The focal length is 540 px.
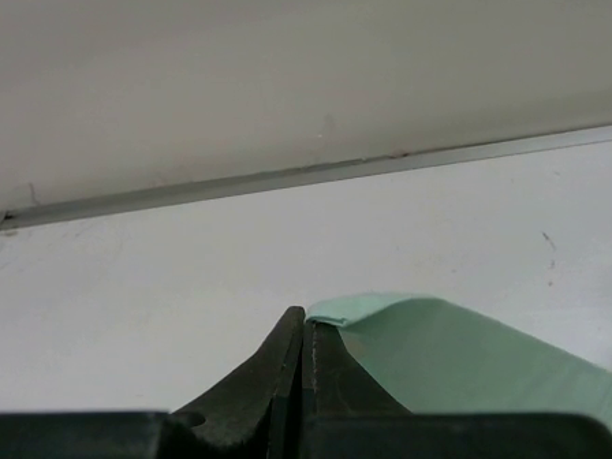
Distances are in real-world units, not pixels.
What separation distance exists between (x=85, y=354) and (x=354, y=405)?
0.648 m

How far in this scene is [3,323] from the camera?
74.0cm

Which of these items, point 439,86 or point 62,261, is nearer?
point 439,86

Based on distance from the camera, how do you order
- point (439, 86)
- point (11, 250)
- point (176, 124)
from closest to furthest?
point (439, 86), point (176, 124), point (11, 250)

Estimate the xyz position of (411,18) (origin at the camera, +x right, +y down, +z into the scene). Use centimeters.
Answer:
(10.3, -20.6, 52.8)

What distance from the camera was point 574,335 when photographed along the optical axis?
46.2 centimetres

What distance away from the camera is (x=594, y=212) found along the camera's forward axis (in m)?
0.525

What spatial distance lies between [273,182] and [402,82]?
0.218 m

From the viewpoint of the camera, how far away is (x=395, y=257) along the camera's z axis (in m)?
0.577

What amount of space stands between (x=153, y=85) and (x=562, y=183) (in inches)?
18.46

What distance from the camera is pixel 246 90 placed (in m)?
0.630

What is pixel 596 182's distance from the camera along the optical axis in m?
0.545

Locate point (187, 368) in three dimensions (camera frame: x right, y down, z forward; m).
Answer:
(-0.128, 0.151, 0.588)

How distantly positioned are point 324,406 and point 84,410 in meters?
0.608

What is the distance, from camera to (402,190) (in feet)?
2.070

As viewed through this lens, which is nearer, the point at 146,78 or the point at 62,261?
the point at 146,78

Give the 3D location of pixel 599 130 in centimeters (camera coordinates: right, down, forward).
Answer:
(32.4, -11.0, 58.4)

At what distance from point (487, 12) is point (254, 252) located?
36.0 centimetres

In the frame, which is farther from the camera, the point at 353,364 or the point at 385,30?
the point at 385,30

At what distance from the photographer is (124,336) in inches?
25.50

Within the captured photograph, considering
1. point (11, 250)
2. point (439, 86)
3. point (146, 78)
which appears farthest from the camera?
point (11, 250)

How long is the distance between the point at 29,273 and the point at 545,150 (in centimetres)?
70.8

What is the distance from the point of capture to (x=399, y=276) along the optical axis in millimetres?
561
